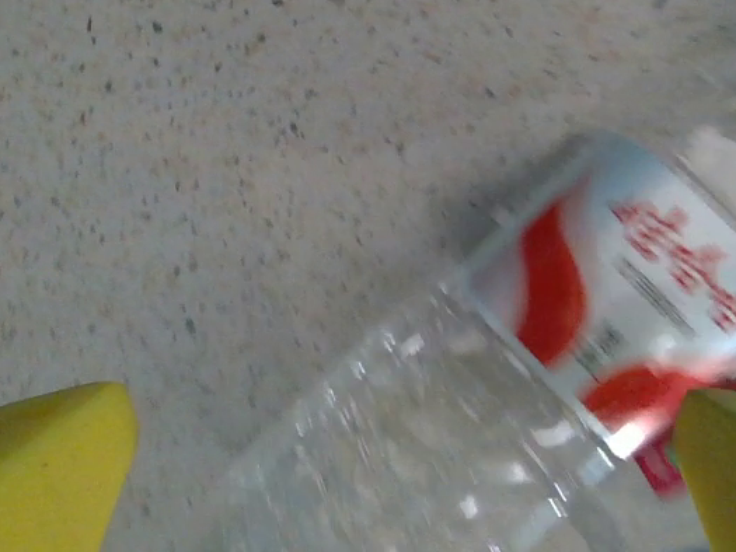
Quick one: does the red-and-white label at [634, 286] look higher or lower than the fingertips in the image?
Higher
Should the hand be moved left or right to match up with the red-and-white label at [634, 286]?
Right
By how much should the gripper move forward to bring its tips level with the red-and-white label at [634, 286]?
Approximately 0.9 inches
